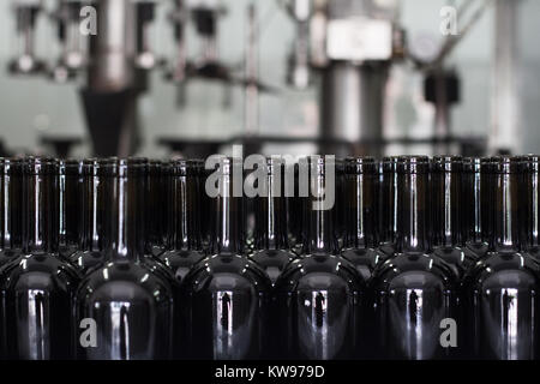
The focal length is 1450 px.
Estimate the actual length of the bottle shoulder at (124, 283). No need to be exact. Tell me briefly.
Answer: About 71 mm, I think.
The bottle neck at (321, 213) is how far from the bottle shoulder at (124, 283)? No need to be exact. Answer in a sentence.
Answer: The distance is about 186 mm.
Tell me if the dark glass bottle at (413, 276) would slide into a 33 mm opening without touching the sides. Return a boolean.
Answer: False
Can the hand, opened 10 mm, get around the bottle neck at (321, 213)? Return a boolean.
Answer: False
Find the distance between the bottle shoulder at (124, 283) and the camera. No need to be exact. Answer in a sentence.
Answer: I'd say 1147 mm.
